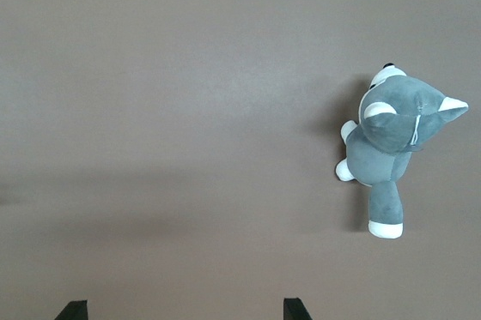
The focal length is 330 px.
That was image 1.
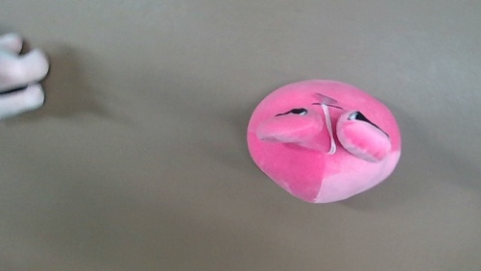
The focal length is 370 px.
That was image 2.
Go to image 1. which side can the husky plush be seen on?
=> Right.
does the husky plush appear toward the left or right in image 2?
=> Left.
